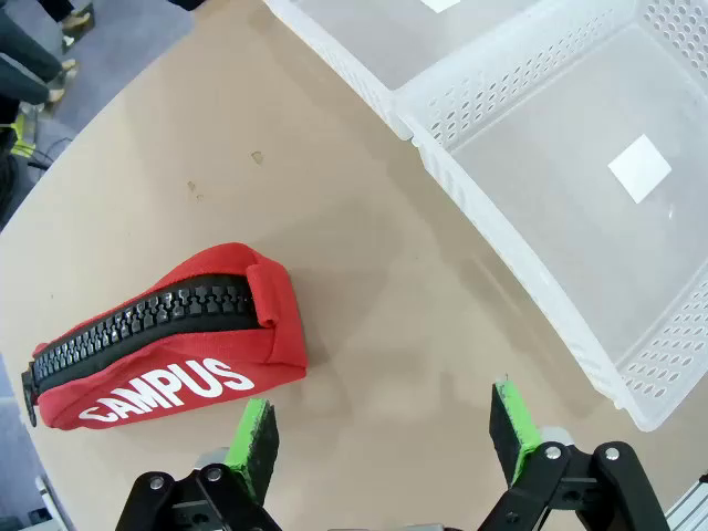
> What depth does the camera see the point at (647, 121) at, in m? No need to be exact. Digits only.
0.23
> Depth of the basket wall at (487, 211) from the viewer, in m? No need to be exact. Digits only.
0.18
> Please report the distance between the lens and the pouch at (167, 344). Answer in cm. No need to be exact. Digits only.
17
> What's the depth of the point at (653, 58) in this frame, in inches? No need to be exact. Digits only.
9
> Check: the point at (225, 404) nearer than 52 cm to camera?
Yes
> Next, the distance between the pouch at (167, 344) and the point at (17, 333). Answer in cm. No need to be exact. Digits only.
31
